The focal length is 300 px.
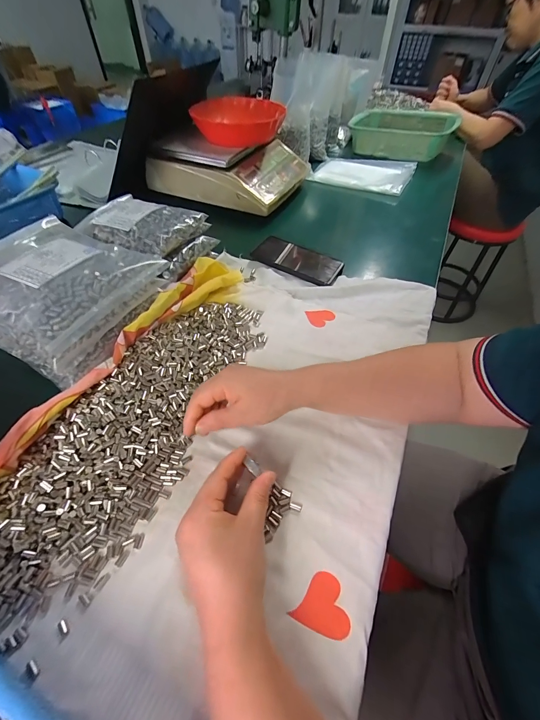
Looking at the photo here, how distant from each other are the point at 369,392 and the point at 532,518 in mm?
155

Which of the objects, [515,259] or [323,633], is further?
[515,259]

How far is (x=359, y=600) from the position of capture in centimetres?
24.7

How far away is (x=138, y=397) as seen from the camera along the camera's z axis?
0.350 metres

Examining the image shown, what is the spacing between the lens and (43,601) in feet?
0.809

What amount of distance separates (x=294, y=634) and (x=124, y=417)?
26.0 centimetres

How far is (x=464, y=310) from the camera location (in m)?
1.548

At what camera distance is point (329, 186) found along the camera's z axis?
2.661ft

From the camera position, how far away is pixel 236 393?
0.941 feet

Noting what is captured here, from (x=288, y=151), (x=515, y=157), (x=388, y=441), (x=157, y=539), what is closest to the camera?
(x=157, y=539)

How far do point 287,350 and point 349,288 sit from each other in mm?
168

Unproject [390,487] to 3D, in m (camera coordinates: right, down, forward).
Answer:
(0.125, 0.132, 0.304)

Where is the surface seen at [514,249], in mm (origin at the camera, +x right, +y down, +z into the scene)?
(1193, -537, 1452)

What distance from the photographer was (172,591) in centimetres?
24.8

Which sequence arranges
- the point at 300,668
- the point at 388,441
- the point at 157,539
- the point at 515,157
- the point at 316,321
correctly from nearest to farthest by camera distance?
the point at 300,668
the point at 157,539
the point at 388,441
the point at 316,321
the point at 515,157

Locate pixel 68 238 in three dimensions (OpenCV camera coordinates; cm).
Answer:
(-28.2, -17.0, 41.8)

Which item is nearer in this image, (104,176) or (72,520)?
(72,520)

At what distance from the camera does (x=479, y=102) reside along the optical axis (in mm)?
1141

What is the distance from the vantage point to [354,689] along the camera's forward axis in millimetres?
215

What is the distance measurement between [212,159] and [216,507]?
0.663 meters

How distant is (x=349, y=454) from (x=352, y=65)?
1.129 metres

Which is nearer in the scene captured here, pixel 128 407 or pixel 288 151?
pixel 128 407

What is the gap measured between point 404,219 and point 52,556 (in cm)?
86.2
